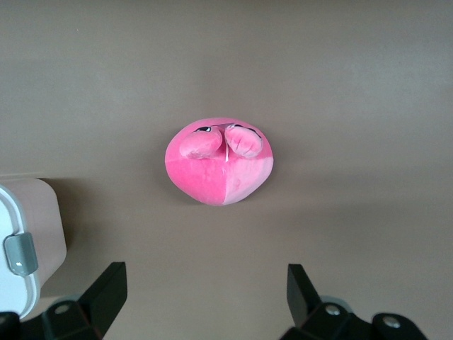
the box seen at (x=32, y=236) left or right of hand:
left
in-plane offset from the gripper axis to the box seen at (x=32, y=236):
left: 30.1cm / down: 7.7cm
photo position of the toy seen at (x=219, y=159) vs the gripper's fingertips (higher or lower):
higher
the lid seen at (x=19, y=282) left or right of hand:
left
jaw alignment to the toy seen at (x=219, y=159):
right: 0.1cm / up: 4.9cm
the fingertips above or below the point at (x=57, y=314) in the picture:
above
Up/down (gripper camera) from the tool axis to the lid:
down
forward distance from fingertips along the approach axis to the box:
26.7cm
